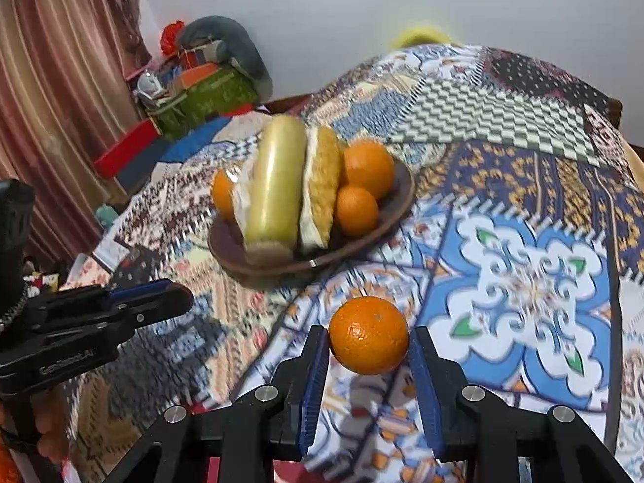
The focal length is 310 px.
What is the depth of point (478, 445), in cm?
6.0
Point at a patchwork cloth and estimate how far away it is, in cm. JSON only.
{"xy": [537, 268], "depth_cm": 18.0}
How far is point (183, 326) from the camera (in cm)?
21.2
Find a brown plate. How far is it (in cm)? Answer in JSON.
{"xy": [225, 241], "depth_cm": 25.3}
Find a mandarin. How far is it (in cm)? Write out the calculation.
Location: (368, 330)
Endpoints: (329, 335), (408, 335)
Apparent span = 408 − 329 = 79 px
Real span ≈ 3.1 cm
Distance = focal length × real span ÷ apparent span = 310 × 3.1 ÷ 79 = 12.2 cm
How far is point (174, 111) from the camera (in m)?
1.252
